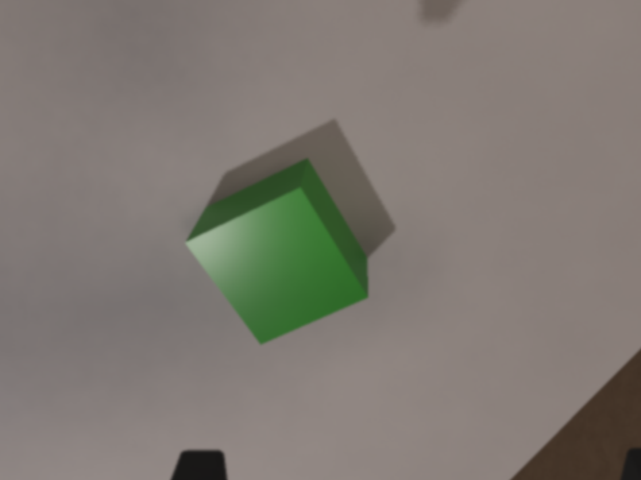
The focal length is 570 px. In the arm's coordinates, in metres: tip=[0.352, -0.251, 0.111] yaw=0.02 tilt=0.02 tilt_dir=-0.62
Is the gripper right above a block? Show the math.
Block: at (281, 252)
Spot straight below the gripper: (393, 200)
Error right in the image ≈ -0.038 m
Error up in the image ≈ -0.006 m
Image right, in the arm's axes = (cos(yaw), sin(yaw)) = (cos(0.02), sin(0.02)) = (1.000, 0.020)
Image up, in the arm's axes = (-sin(yaw), cos(yaw)) = (-0.020, 1.000)
Move = error right * image right + error up * image up = -0.038 * (1.000, 0.020) + (-0.006) * (-0.020, 1.000) = (-0.038, -0.007) m
New position = tip + move = (0.352, -0.251) + (-0.038, -0.007) = (0.314, -0.258) m
Distance to move = sqrt((-0.038)^2 + (-0.007)^2) = 0.039 m
Lined up (within 0.02 m)? 0.039 >= 0.02, so no
